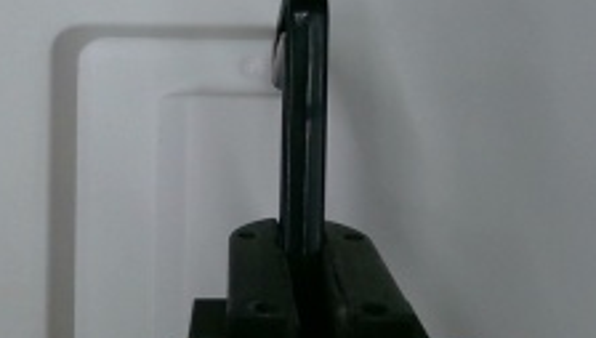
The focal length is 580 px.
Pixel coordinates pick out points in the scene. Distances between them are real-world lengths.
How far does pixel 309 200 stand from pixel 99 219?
11.1 centimetres

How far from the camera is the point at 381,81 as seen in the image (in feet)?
0.634

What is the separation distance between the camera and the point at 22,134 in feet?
0.594

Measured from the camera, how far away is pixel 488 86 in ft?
0.646

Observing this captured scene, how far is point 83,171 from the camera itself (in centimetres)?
18.3

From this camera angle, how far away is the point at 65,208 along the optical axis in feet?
0.599

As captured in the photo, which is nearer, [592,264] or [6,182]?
[6,182]

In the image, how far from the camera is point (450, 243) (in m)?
0.196

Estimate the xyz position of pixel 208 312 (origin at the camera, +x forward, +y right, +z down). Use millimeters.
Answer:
(90, -14, 23)

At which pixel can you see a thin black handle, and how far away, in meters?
(304, 105), 0.096 meters

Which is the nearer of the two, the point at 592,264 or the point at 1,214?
the point at 1,214

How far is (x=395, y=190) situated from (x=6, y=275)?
13.1 cm

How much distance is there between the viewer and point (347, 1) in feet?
0.630

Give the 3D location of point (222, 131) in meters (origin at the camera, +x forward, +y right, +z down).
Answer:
(0.181, -0.024, -0.011)

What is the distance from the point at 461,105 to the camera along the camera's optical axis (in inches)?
7.72

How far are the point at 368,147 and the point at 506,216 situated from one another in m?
0.051
